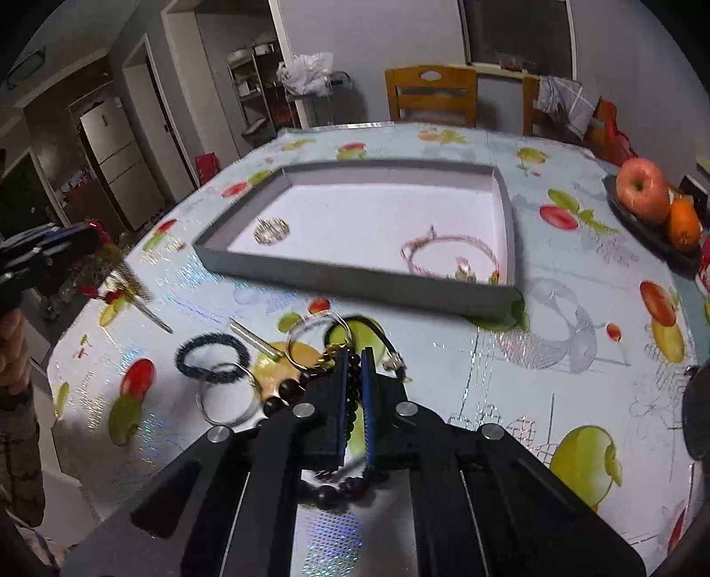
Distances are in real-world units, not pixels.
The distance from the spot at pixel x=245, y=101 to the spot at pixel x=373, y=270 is 277.6 centimetres.
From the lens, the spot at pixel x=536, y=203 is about 26.2 centimetres away.
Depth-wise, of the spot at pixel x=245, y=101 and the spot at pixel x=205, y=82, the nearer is the spot at pixel x=205, y=82.
